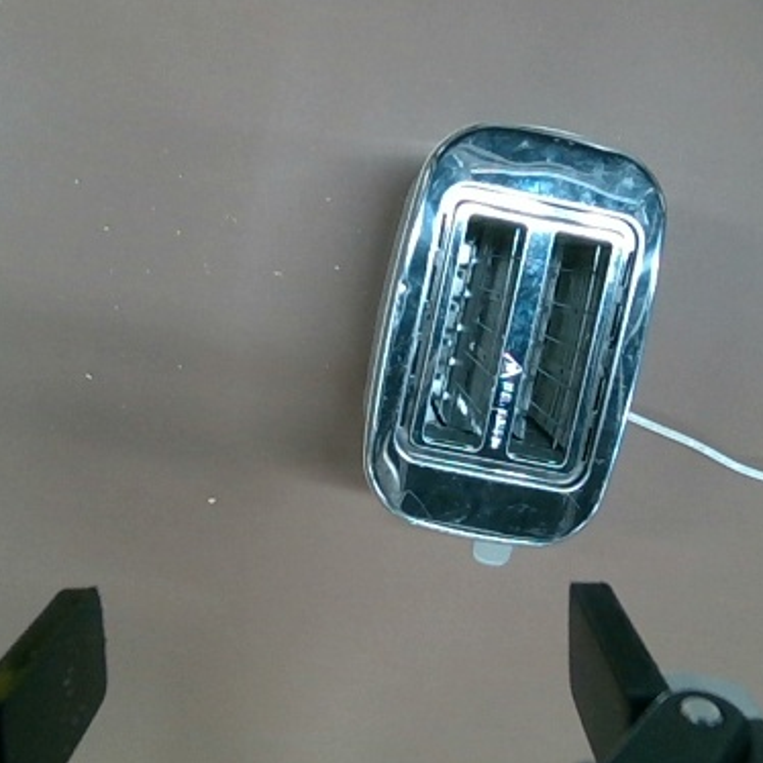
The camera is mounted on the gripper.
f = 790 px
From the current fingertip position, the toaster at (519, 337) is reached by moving 9.0 centimetres right, 0.9 centimetres up and 30.2 centimetres forward.
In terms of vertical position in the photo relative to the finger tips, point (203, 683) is further down.
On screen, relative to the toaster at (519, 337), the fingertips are lower.
